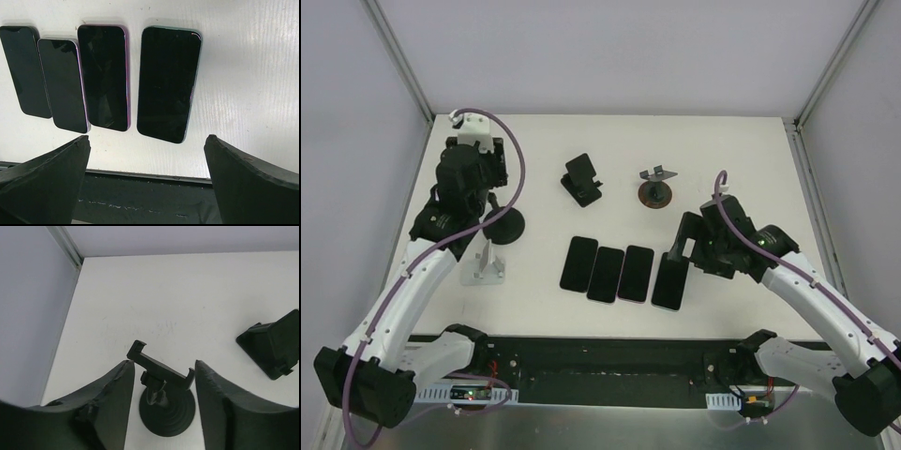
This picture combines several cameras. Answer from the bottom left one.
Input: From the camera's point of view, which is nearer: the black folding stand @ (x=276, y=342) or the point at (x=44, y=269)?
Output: black folding stand @ (x=276, y=342)
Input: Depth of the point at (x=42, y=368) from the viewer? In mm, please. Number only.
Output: 534
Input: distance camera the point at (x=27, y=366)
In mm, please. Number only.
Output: 510
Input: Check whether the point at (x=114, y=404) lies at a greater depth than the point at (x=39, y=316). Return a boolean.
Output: False
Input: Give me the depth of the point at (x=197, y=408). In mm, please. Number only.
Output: 399
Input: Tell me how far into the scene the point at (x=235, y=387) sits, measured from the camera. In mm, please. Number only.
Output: 91
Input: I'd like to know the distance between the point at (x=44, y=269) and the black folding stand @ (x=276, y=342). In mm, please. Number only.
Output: 587
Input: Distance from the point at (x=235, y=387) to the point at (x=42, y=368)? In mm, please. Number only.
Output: 543
